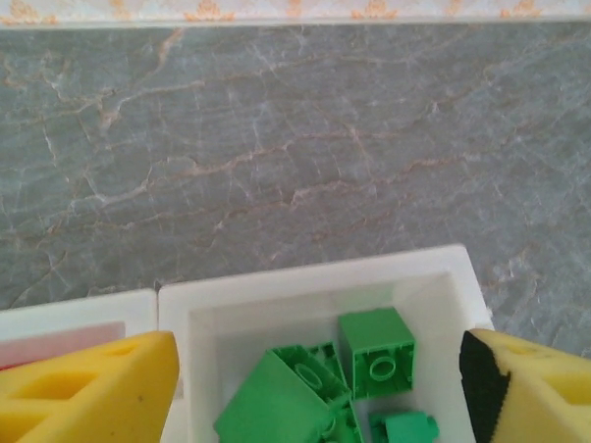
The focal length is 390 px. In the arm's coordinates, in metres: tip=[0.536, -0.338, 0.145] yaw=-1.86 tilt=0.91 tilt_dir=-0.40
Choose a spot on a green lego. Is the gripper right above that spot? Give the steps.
Green lego: at (378, 345)
Where the gripper would land: (294, 367)
Gap right in the image ≈ 0.041 m
Gap up in the image ≈ 0.012 m
Image right, in the arm's axes = (cos(yaw), sin(yaw)) = (cos(-1.86), sin(-1.86)) = (-0.285, -0.958)
Image up, in the arm's axes = (-sin(yaw), cos(yaw)) = (0.958, -0.285)
Move = gap right · image right + gap up · image up = 0.041 · (-0.285, -0.958) + 0.012 · (0.958, -0.285) = (0.000, -0.043) m
Goal = tip + move = (0.536, -0.338) + (0.000, -0.043) = (0.536, -0.381) m
Distance to move = √(0.000² + (-0.043)²) = 0.043 m
Lined up (within 0.02 m)? 0.043 ≥ 0.02, so no
